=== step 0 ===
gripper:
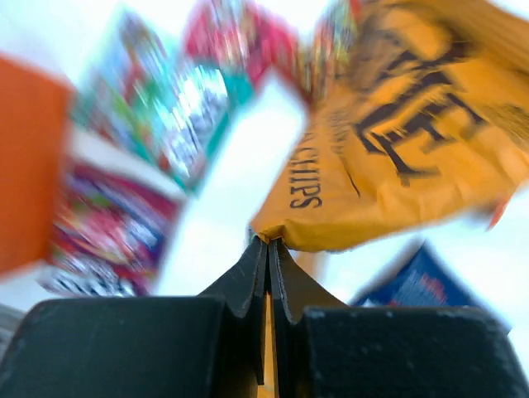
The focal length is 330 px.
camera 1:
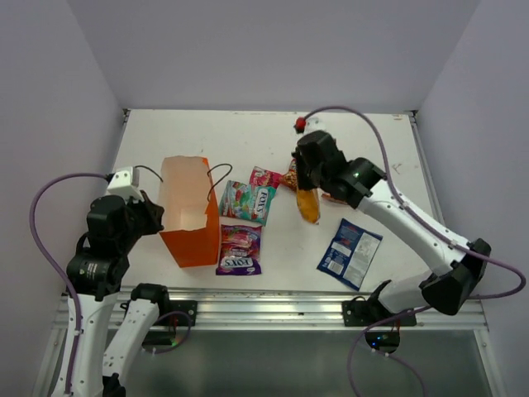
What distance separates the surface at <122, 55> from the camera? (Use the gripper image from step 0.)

37.1 cm

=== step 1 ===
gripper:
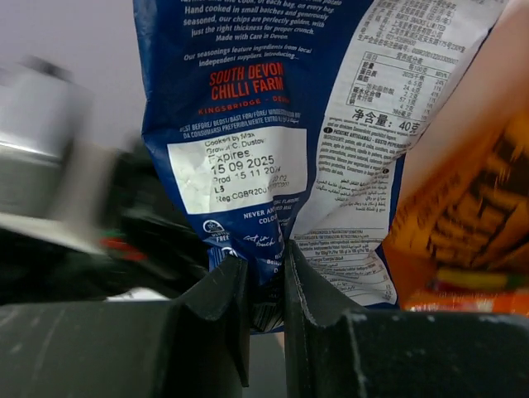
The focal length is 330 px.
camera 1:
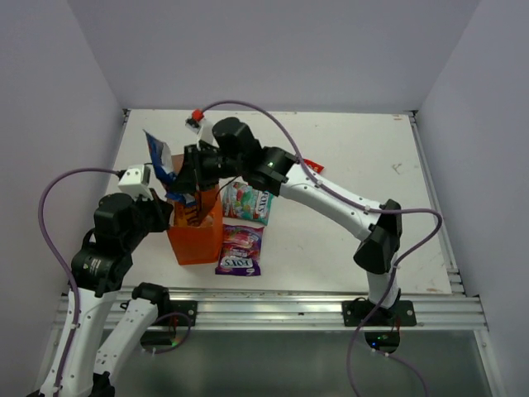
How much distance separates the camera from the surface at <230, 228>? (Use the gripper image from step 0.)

37.6 cm

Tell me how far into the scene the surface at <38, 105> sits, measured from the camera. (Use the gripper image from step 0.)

31.1 cm

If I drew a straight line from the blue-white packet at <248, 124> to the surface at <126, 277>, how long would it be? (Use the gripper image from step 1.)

13.4 cm

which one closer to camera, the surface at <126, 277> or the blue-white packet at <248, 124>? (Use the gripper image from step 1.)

the blue-white packet at <248, 124>

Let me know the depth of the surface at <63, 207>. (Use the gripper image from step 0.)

36.0 cm

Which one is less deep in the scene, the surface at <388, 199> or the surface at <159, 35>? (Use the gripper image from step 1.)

the surface at <159, 35>

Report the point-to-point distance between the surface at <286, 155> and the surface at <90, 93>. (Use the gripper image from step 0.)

24.0 cm

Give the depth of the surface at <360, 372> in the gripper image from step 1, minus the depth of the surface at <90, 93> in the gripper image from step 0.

-34.3 cm

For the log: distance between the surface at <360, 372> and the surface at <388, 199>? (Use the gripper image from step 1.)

12.1 cm

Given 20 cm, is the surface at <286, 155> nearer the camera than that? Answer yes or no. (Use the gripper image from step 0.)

no

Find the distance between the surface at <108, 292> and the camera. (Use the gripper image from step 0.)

36.1 cm

